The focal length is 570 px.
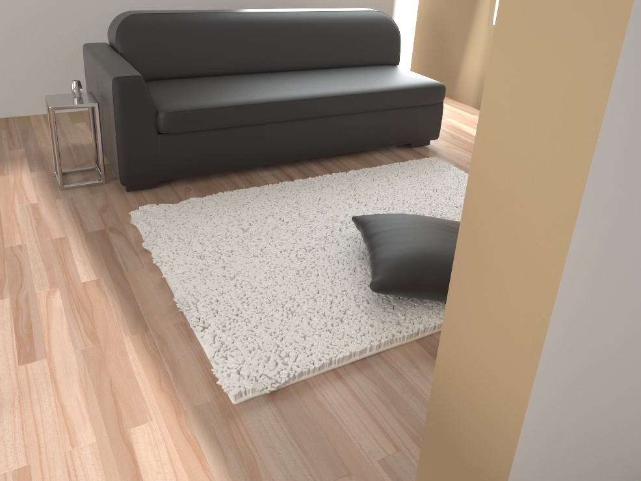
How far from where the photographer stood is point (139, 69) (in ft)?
10.9

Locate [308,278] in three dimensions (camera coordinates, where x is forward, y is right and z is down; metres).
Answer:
(2.43, -0.05, 0.16)

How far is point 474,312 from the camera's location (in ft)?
4.03

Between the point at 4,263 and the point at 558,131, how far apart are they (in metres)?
2.31

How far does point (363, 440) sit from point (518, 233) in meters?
0.95

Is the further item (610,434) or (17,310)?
(17,310)

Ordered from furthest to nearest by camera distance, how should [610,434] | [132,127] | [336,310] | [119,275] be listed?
[132,127] > [119,275] > [336,310] > [610,434]

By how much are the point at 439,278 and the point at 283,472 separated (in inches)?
37.6

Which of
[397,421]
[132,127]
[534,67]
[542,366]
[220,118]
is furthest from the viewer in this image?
[220,118]

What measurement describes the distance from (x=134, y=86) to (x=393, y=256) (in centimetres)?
157

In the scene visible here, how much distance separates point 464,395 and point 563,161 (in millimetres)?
606

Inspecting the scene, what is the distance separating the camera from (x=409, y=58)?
5573 millimetres

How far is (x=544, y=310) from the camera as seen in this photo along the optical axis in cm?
106

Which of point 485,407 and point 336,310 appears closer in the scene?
point 485,407

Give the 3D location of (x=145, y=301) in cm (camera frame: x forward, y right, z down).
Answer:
(228, -68, 23)

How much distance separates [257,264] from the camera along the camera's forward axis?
2489mm

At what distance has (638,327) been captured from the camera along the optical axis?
126cm

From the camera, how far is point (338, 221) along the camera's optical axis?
9.48 ft

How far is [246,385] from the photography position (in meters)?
1.88

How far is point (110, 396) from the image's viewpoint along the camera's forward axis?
185 centimetres

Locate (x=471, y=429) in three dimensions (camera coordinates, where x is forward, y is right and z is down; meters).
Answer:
(1.33, 0.33, 0.41)

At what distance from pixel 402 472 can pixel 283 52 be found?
2847 mm

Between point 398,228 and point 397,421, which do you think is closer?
point 397,421
